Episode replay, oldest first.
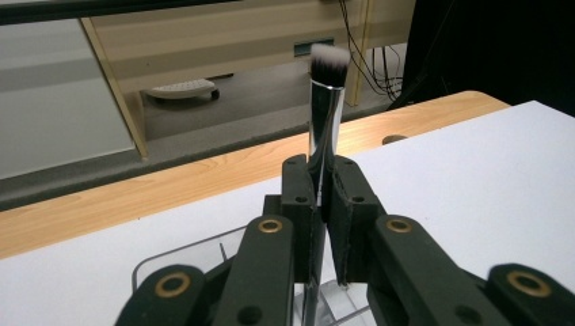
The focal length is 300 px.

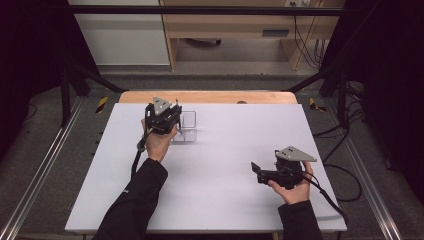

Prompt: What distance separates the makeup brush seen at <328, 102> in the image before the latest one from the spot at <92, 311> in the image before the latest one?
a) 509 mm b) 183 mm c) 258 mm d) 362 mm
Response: c)

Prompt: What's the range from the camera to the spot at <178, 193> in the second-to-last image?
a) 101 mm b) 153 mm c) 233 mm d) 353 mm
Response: d)

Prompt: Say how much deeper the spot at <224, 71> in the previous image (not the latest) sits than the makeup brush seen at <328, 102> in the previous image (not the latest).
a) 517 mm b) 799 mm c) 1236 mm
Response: c)

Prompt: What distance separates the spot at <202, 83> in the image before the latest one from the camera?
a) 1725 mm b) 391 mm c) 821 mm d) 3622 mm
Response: a)

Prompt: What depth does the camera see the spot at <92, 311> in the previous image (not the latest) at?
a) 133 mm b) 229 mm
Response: b)

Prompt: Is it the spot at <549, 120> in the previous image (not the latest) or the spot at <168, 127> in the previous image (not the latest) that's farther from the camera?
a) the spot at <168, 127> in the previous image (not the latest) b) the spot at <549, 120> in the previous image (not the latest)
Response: a)

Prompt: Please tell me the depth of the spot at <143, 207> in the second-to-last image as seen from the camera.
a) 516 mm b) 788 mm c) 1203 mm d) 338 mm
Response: d)

